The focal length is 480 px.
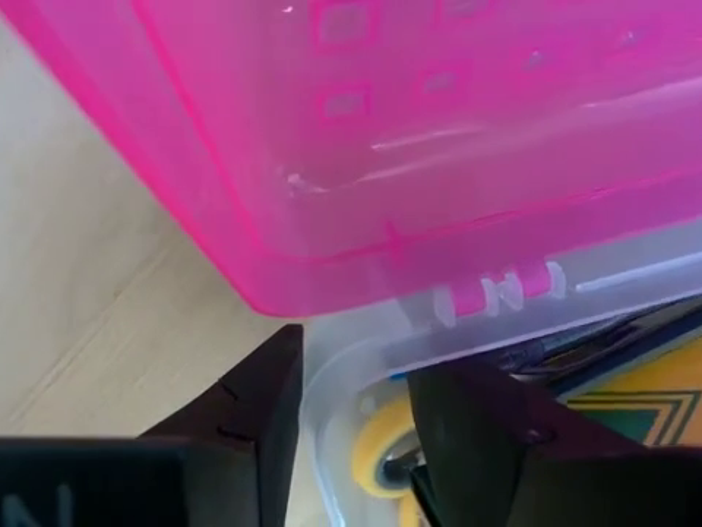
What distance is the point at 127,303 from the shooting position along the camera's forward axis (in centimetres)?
11.1

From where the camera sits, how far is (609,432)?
0.210 ft

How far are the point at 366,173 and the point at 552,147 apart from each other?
1.79 inches

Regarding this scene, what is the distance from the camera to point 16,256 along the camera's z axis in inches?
3.92

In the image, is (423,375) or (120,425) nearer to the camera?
(423,375)

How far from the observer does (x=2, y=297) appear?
10.2 centimetres

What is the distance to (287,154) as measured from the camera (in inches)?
4.33

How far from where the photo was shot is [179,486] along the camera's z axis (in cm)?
3.5

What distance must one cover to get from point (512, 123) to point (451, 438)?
7.5cm

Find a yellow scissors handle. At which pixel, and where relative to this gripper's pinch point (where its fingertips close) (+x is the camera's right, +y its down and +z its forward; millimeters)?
[366,442], offset (2, 23, 4)

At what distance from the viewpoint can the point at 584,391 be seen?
0.12 meters

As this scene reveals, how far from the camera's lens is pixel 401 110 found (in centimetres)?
11.1

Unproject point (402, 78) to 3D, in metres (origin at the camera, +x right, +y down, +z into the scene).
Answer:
(0.011, -0.042, 0.108)

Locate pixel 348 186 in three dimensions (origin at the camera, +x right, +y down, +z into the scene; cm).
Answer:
(-0.1, -1.9, 11.5)

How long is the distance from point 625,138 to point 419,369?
0.08 metres

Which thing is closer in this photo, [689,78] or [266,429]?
[266,429]

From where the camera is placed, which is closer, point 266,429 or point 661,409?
point 266,429

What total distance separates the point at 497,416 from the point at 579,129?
0.268 feet
